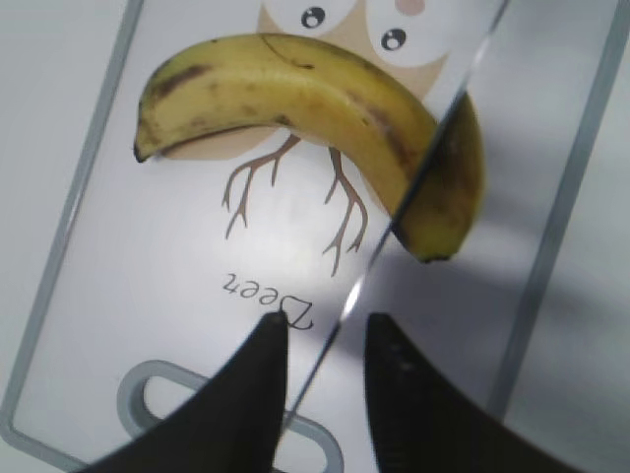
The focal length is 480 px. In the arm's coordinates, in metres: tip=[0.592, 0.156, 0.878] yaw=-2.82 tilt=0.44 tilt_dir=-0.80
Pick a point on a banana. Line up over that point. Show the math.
Banana: at (302, 84)
Going straight down, the gripper lands at: (365, 303)
Offset right in the picture ≈ -0.021 m
Offset up in the picture ≈ 0.087 m
Picture right, in the arm's axes = (cos(yaw), sin(yaw)) = (cos(-2.82), sin(-2.82)) = (-0.949, -0.316)
Picture up, in the arm's axes = (-sin(yaw), cos(yaw)) = (0.316, -0.949)
Move = offset right · picture right + offset up · picture up = -0.021 · (-0.949, -0.316) + 0.087 · (0.316, -0.949) = (0.047, -0.076) m
Target = tip + move = (0.592, 0.156) + (0.047, -0.076) = (0.639, 0.080) m
Length of the move = √(0.047² + (-0.076)²) = 0.089 m
Lined up before moving (within 0.02 m)? 0.089 ≥ 0.02, so no
